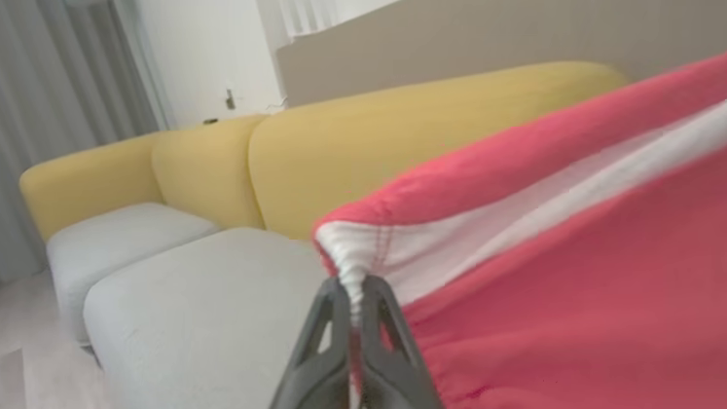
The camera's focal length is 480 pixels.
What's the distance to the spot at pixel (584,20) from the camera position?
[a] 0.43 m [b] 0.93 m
b
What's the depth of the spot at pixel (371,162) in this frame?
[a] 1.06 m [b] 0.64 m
a
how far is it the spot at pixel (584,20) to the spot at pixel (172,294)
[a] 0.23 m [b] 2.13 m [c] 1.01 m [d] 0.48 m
c
